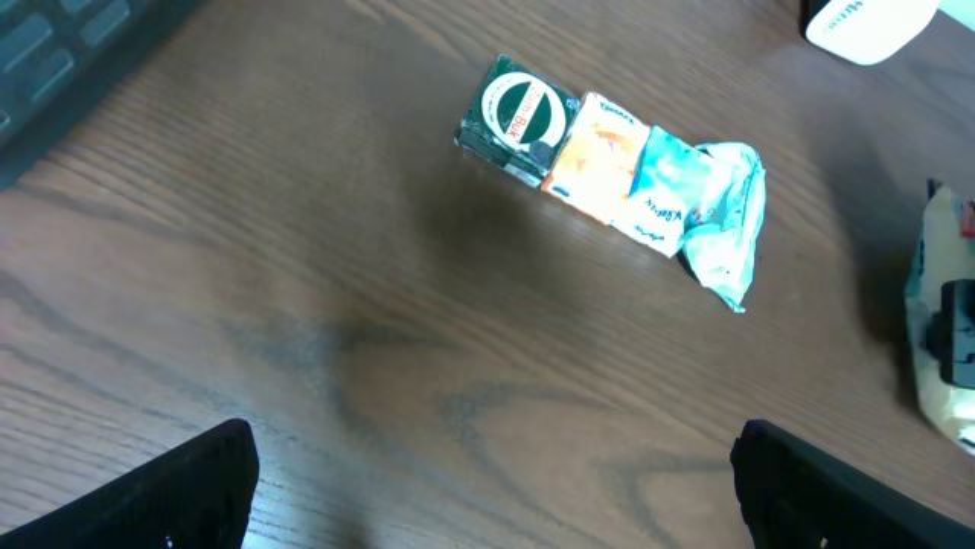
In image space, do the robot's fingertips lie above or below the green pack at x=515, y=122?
below
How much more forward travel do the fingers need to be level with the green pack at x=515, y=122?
9.6 inches
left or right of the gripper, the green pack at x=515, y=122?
right
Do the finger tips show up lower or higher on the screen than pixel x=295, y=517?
higher
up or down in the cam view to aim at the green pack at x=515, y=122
up
